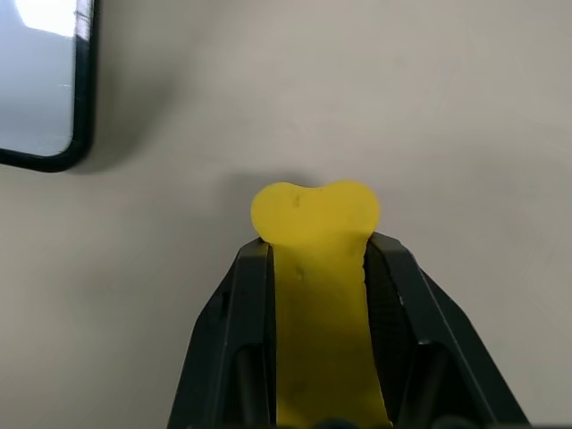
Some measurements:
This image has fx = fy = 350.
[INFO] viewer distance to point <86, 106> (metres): 0.092
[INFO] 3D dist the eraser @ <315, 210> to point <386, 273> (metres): 0.026
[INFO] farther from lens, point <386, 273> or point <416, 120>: point <416, 120>
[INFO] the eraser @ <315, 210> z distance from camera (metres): 0.092
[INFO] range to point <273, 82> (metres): 0.112
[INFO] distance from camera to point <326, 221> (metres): 0.091
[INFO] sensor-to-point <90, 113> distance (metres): 0.096
